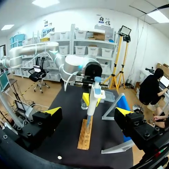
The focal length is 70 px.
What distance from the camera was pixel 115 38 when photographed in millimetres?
1828

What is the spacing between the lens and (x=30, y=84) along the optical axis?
2.198m

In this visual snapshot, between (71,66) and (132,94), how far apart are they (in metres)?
2.337

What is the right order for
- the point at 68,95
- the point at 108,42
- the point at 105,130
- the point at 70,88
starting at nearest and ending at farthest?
the point at 105,130
the point at 68,95
the point at 70,88
the point at 108,42

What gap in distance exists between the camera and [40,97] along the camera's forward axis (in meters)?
1.755

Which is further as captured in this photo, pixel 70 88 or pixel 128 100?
pixel 128 100

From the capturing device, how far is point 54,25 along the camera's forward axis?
1.828 meters

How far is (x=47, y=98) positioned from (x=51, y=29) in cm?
231.8

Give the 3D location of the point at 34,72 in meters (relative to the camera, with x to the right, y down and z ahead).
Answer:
(-1.504, -0.351, 1.870)

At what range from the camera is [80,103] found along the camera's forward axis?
0.688 m

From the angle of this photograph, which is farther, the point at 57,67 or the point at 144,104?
the point at 144,104

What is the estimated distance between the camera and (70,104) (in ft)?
2.216

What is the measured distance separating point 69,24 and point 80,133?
2698mm

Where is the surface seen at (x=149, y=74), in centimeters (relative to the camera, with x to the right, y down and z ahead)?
(184.0, -28.1, 149.7)

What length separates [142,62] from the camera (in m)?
2.038

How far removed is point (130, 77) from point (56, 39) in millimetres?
2813

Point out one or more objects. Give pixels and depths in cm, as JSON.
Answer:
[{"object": "rack", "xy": [85, 135], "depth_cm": 35.2}, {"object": "pipette", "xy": [94, 100], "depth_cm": 20.8}]

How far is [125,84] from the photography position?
2486mm
